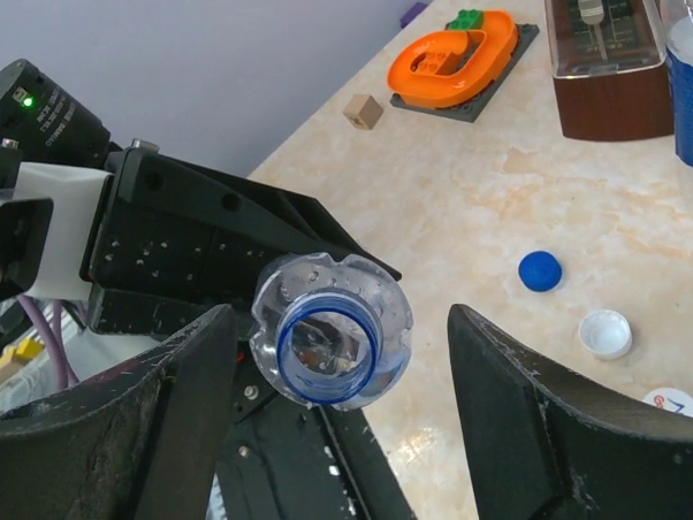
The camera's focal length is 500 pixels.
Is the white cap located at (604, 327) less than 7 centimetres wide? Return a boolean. true
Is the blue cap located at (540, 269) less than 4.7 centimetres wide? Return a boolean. true
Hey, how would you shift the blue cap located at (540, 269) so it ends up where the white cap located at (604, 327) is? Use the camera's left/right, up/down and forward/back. right by 2.8 centimetres / down by 3.7 centimetres / back by 4.2 centimetres
